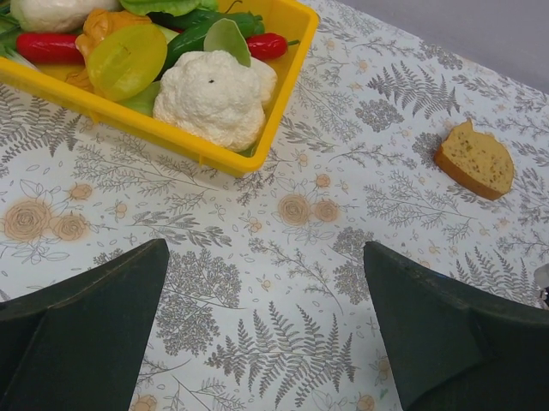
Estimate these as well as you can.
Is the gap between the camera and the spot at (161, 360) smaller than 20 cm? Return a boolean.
False
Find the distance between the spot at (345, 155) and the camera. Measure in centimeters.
43.8 cm
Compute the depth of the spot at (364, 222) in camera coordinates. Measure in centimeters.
41.3 cm
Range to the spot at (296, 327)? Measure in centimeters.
35.5 cm
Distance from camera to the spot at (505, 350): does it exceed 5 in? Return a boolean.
False
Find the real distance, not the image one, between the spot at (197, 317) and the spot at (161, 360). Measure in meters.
0.051 m
